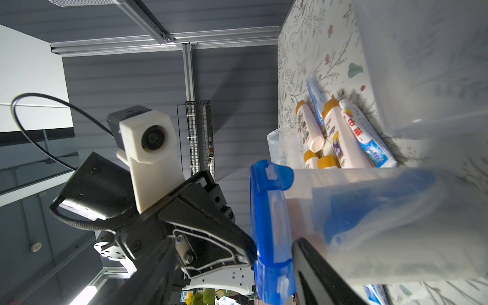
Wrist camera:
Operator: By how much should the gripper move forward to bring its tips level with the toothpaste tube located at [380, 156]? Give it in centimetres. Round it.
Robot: Roughly 10 cm.
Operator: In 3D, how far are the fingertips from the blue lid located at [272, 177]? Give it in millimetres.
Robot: Roughly 44 mm.
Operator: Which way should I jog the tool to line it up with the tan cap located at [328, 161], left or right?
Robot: Right.
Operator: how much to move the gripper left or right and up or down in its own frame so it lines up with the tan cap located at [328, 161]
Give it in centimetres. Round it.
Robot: 14 cm right, then 5 cm down.
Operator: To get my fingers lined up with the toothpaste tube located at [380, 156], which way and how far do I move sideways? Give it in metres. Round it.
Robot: 0.15 m right.
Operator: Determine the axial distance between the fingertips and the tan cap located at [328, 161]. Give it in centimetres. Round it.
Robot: Roughly 17 cm.
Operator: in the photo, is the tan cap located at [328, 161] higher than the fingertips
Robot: Yes.
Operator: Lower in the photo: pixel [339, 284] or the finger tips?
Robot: Pixel [339, 284].
